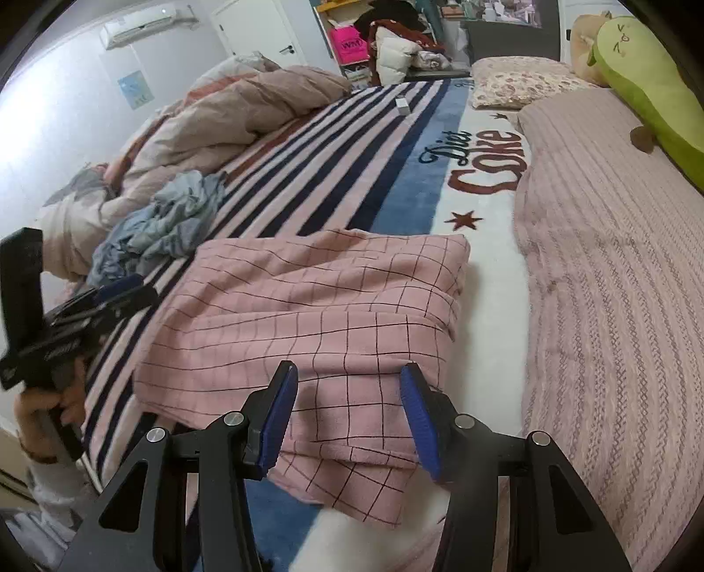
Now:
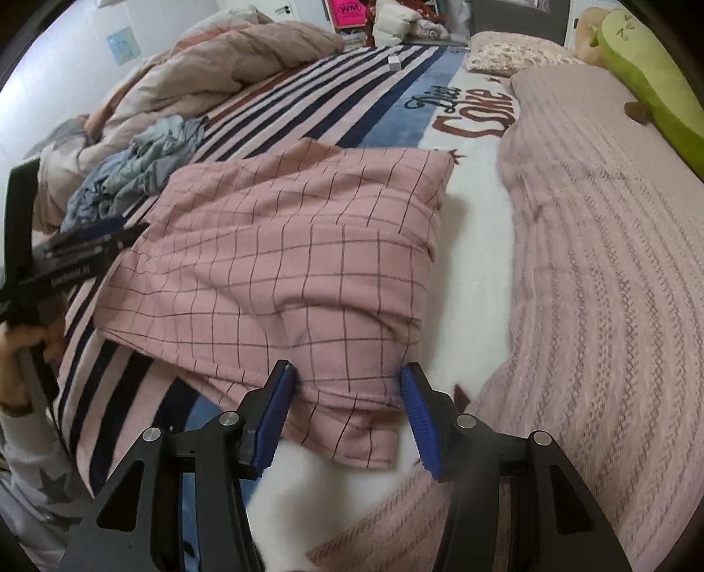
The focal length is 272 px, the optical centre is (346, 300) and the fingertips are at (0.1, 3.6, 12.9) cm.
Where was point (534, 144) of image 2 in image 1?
[547, 204]
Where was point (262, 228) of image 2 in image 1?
[301, 315]
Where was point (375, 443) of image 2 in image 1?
[403, 505]
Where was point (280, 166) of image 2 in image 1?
[310, 256]
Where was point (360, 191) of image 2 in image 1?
[388, 284]
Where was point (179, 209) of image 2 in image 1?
[212, 287]
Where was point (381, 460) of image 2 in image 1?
[407, 520]
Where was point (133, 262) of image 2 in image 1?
[168, 338]
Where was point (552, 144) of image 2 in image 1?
[565, 205]
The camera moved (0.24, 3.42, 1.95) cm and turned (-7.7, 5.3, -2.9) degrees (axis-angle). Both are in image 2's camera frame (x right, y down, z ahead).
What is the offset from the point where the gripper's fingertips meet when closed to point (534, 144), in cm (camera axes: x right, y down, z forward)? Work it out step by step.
Match in image 1: (547, 204)
Lens distortion: too large to triangulate
Depth by eye ≈ 16.5 cm
Right of the camera ≈ 16.5 cm
Down from the camera ≈ -13.6 cm
From the fingertips = (right, down, depth) - fingertips = (16.5, -13.6, 16.5) - (0.1, 3.6, 12.9) = (16.4, -17.2, 3.6) cm
Would closing now pinch that exact spot? no
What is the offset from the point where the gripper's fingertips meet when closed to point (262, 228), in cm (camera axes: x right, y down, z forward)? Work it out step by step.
Match in image 1: (301, 315)
Lens distortion: too large to triangulate
Depth by eye ≈ 14.9 cm
Right of the camera ≈ -4.9 cm
Down from the camera ≈ -4.2 cm
From the fingertips = (right, down, depth) - fingertips = (-4.9, -4.2, 14.9) - (0.1, 3.6, 12.9) = (-5.0, -7.8, 2.0) cm
Would closing now pinch that exact spot? no
